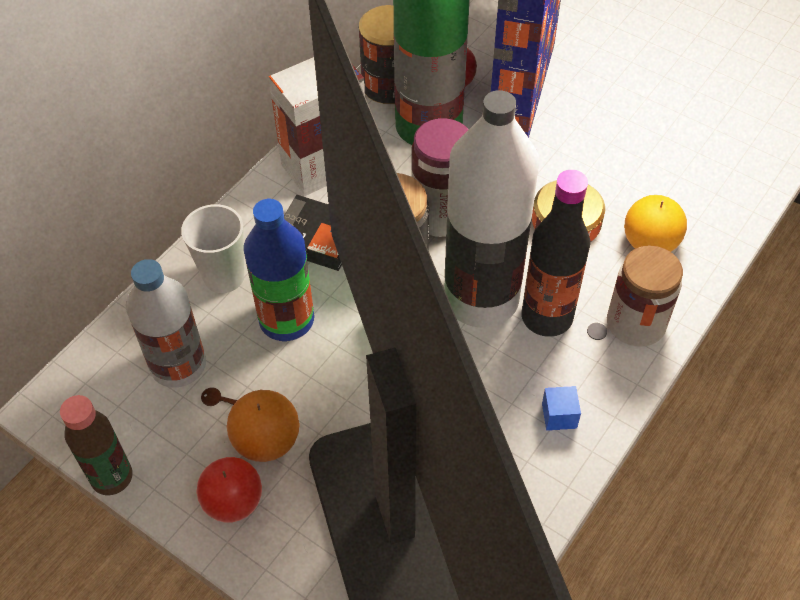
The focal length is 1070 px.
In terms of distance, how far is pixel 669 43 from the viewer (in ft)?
4.851

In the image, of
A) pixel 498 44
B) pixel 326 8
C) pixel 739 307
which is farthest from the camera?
pixel 739 307

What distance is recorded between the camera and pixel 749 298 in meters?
2.068

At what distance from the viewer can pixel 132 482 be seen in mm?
1107

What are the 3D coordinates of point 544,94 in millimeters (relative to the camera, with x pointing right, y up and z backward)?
(193, 274, -1424)

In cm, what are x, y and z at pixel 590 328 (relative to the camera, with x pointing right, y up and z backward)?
(21.6, -3.2, -120.9)

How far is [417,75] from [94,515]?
100.2 centimetres

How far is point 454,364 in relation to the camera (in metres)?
0.660

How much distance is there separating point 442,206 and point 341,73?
17.82 inches

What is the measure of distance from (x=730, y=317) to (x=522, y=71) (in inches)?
38.03

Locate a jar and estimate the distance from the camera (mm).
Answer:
[644, 295], 1117 mm

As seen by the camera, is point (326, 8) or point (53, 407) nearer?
point (326, 8)

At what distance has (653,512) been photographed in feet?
5.963

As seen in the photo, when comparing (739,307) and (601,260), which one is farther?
(739,307)

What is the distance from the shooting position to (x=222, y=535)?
1.073m

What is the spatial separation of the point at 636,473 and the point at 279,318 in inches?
36.38

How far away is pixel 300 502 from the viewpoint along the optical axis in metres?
1.093

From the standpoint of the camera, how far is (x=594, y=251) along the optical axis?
1.273 metres
